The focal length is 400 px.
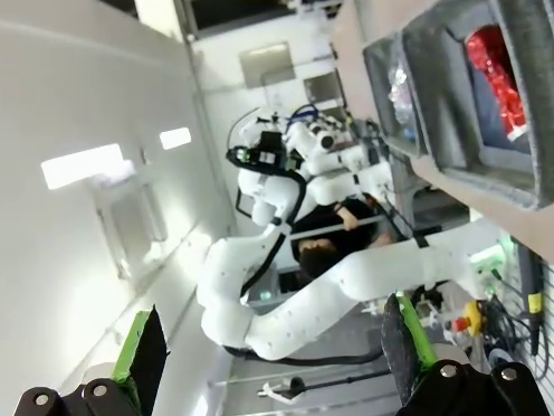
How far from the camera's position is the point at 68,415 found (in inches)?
3.49

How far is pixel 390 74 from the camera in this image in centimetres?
87.1

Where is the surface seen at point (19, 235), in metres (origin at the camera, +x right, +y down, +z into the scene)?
(-1.407, 0.155, 1.926)

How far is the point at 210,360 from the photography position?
4.186 meters

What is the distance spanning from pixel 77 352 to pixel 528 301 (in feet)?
7.673

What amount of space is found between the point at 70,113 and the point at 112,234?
0.968 meters

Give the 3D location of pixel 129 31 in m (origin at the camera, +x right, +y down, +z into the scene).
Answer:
(-1.619, -1.961, 4.033)

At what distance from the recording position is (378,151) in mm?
2150

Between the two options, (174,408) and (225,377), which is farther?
(225,377)

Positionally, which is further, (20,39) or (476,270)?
(20,39)

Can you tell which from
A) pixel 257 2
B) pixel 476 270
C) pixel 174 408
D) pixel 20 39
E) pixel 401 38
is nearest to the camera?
pixel 401 38

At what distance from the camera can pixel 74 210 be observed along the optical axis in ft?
8.236

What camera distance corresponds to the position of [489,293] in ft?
2.732

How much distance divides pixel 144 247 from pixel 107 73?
1.636 meters

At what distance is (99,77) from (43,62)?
0.838 metres

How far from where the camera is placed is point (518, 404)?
78 mm

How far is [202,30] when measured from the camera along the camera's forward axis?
20.895 feet

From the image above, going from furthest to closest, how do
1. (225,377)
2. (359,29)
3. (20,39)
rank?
(225,377)
(20,39)
(359,29)

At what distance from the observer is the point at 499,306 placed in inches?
31.99

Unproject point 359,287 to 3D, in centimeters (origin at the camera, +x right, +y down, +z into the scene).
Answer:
(17.5, 16.9, 84.4)

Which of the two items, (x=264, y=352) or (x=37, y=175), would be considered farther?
(x=37, y=175)

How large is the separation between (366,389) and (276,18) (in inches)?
220.60

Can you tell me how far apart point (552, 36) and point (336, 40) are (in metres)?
2.329
